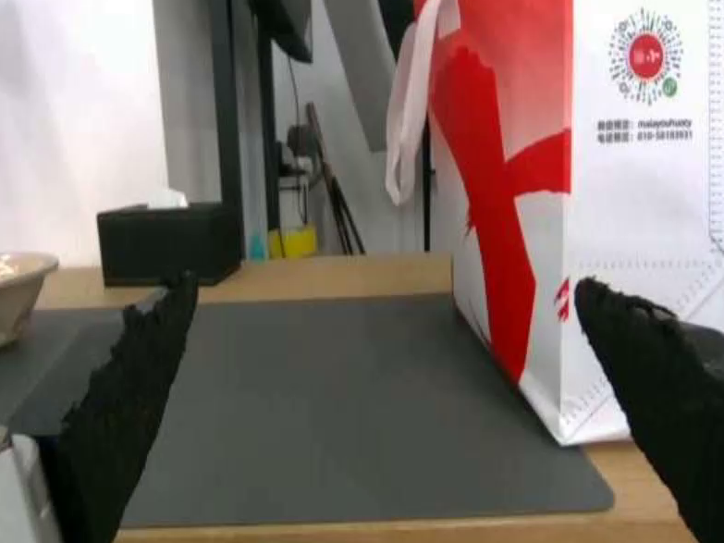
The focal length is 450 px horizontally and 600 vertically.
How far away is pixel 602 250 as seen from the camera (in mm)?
291

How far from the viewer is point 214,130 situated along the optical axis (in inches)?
42.68

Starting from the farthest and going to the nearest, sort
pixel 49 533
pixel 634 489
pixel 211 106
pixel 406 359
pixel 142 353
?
pixel 211 106, pixel 406 359, pixel 634 489, pixel 142 353, pixel 49 533

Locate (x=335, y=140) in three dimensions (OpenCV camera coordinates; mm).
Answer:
(-169, -617, 2870)

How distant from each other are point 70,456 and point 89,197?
3.126 ft

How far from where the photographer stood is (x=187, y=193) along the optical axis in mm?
950

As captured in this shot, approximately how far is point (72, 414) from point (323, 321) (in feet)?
1.58

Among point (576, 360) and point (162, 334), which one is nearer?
point (162, 334)

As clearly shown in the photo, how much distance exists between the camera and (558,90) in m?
0.29

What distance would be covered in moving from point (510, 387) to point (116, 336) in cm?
35.0

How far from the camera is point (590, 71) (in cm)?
28.6

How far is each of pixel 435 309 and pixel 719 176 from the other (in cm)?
32.6

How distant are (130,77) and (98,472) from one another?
913 millimetres

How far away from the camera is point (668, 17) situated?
0.935 feet

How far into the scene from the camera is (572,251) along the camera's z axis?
0.960ft

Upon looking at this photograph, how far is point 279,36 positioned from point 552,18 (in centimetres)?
101.0

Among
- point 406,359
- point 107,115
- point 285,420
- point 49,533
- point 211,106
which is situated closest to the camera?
point 49,533

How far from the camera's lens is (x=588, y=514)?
0.26 m

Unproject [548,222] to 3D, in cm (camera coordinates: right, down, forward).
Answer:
(12.2, -2.4, 29.9)

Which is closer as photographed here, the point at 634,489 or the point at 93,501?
the point at 93,501

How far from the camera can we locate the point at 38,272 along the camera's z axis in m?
0.49

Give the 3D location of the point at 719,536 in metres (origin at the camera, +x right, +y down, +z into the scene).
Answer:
(0.063, 0.035, 0.080)

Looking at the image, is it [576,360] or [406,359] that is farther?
[406,359]
